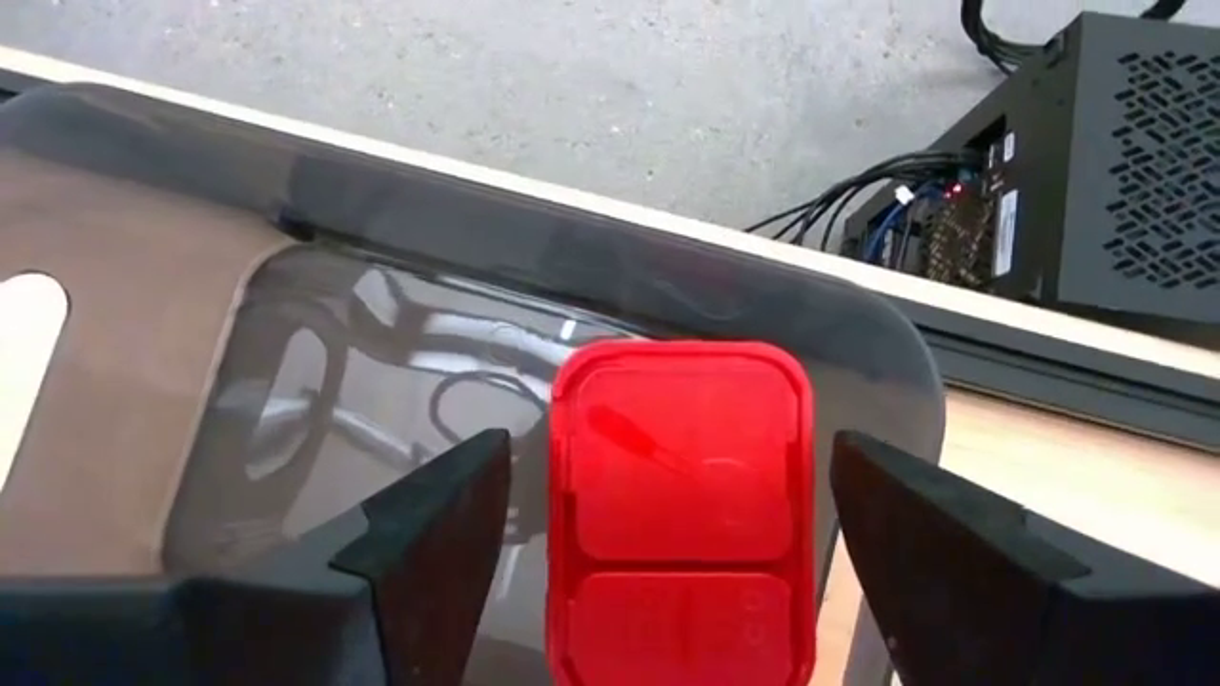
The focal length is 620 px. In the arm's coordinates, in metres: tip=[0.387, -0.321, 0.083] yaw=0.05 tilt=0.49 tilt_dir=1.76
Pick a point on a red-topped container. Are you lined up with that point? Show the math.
Red-topped container: at (681, 500)
Going straight down, the gripper lands at: (671, 448)
Offset right in the picture ≈ 0.002 m
Offset up in the picture ≈ -0.008 m
Picture right, in the arm's axes = (cos(yaw), sin(yaw)) = (cos(0.05), sin(0.05)) = (0.999, 0.050)
Picture up, in the arm's axes = (-sin(yaw), cos(yaw)) = (-0.050, 0.999)
Move = offset right × picture right + offset up × picture up = 0.002 × (0.999, 0.050) + (-0.008) × (-0.050, 0.999) = (0.002, -0.008) m
New position = tip + move = (0.387, -0.321) + (0.002, -0.008) = (0.389, -0.329) m
Distance to move = √(0.002² + (-0.008)²) = 0.008 m
Lined up (within 0.02 m)? 0.008 < 0.02, so yes
